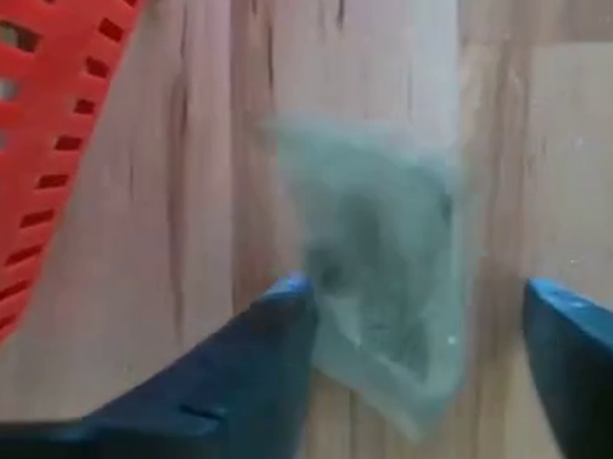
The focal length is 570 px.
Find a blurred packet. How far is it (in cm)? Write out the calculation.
Location: (379, 280)
Edges: (360, 126), (416, 439)
Span in the image = √((416 - 360)² + (439 - 126)²) = 318 px
Real span ≈ 6.2 cm
Depth = focal length · real span / span in the image = 570 · 6.2 / 318 = 11.1 cm
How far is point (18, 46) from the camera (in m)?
0.076
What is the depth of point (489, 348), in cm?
11.1
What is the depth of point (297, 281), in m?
0.105
